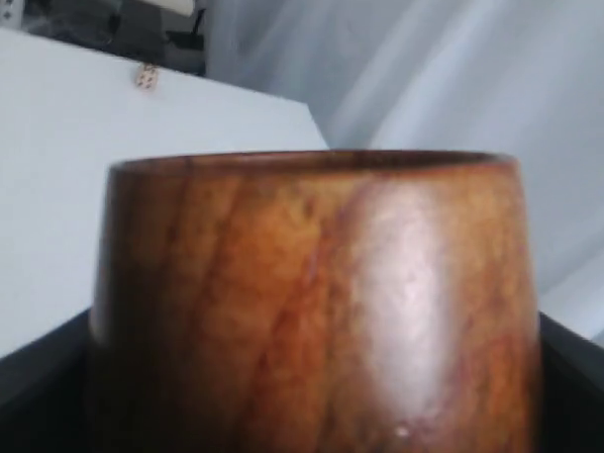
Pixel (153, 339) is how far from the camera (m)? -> 0.071 metres
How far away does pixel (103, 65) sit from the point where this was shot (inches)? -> 28.5 inches
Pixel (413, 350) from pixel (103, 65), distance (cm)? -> 76.5 centimetres
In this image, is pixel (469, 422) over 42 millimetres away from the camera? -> yes
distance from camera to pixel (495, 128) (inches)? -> 27.5 inches
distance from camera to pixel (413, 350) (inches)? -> 2.7 inches
